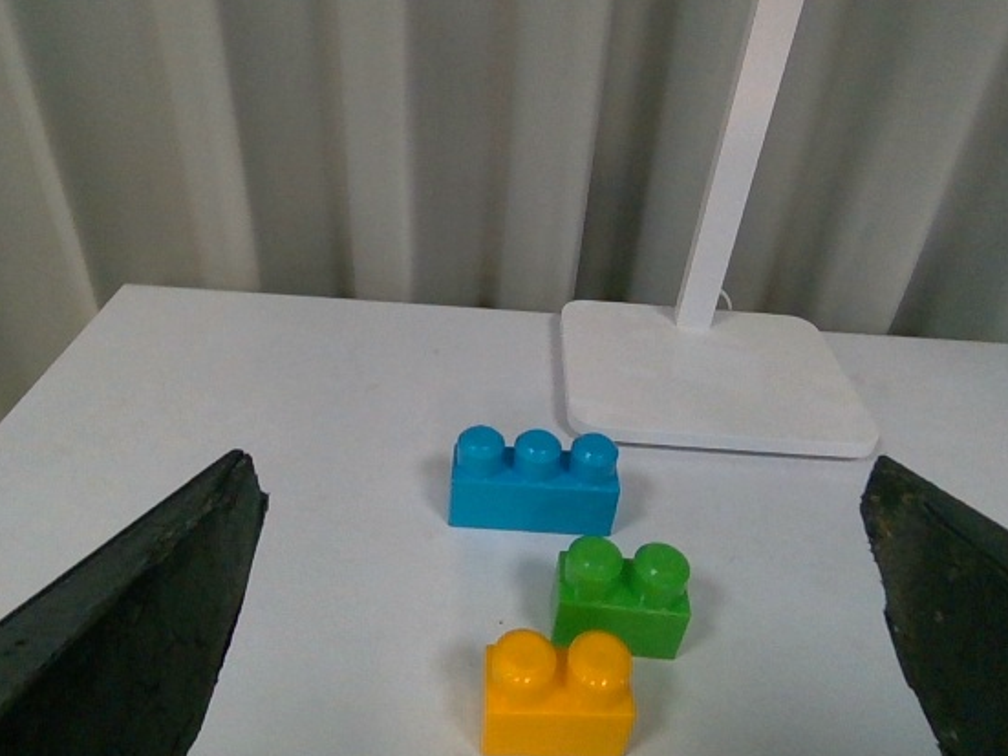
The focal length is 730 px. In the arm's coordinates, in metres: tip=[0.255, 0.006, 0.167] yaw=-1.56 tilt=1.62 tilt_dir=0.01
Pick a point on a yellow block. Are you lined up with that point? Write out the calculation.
Yellow block: at (560, 694)
Going straight down, the gripper lands: below the picture
Error right in the picture ≈ 0.027 m
Error up in the picture ≈ 0.119 m
Picture right, in the arm's axes = (cos(yaw), sin(yaw)) = (cos(-1.56), sin(-1.56)) = (0.011, -1.000)
Picture up, in the arm's axes = (-sin(yaw), cos(yaw)) = (1.000, 0.011)
Move = error right * picture right + error up * picture up = 0.027 * (0.011, -1.000) + 0.119 * (1.000, 0.011) = (0.119, -0.026) m
Goal = tip + move = (0.255, 0.006) + (0.119, -0.026) = (0.374, -0.020) m
Length of the move = sqrt(0.119^2 + (-0.026)^2) = 0.122 m
Lined up (within 0.02 m)? 0.122 >= 0.02, so no
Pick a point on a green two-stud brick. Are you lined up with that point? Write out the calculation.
Green two-stud brick: at (626, 592)
Going straight down, the gripper lands: below the picture
Error right in the picture ≈ 0.064 m
Error up in the picture ≈ 0.172 m
Picture right, in the arm's axes = (cos(yaw), sin(yaw)) = (cos(-1.56), sin(-1.56)) = (0.011, -1.000)
Picture up, in the arm's axes = (-sin(yaw), cos(yaw)) = (1.000, 0.011)
Move = error right * picture right + error up * picture up = 0.064 * (0.011, -1.000) + 0.172 * (1.000, 0.011) = (0.173, -0.062) m
Goal = tip + move = (0.255, 0.006) + (0.173, -0.062) = (0.428, -0.056) m
Length of the move = sqrt(0.173^2 + (-0.062)^2) = 0.184 m
Lined up (within 0.02 m)? 0.184 >= 0.02, so no
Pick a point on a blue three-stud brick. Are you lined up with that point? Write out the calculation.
Blue three-stud brick: at (535, 478)
Going straight down, the gripper lands: below the picture
Error right in the picture ≈ 0.024 m
Error up in the picture ≈ 0.244 m
Picture right, in the arm's axes = (cos(yaw), sin(yaw)) = (cos(-1.56), sin(-1.56)) = (0.011, -1.000)
Picture up, in the arm's axes = (-sin(yaw), cos(yaw)) = (1.000, 0.011)
Move = error right * picture right + error up * picture up = 0.024 * (0.011, -1.000) + 0.244 * (1.000, 0.011) = (0.244, -0.021) m
Goal = tip + move = (0.255, 0.006) + (0.244, -0.021) = (0.499, -0.015) m
Length of the move = sqrt(0.244^2 + (-0.021)^2) = 0.245 m
Lined up (within 0.02 m)? 0.245 >= 0.02, so no
